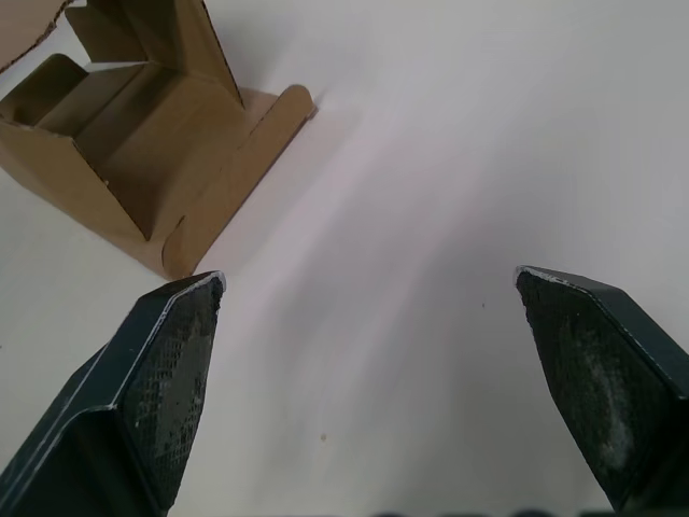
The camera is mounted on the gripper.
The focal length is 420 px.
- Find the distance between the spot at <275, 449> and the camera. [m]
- Depth: 0.125 metres.
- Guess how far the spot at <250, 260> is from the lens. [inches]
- 6.5 inches from the camera.
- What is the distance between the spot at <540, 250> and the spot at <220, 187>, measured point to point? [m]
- roughly 0.117 metres
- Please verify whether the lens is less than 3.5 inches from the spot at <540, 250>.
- No
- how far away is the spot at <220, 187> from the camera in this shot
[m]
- 0.164 metres.
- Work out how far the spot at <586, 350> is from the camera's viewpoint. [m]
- I'd estimate 0.074 metres.
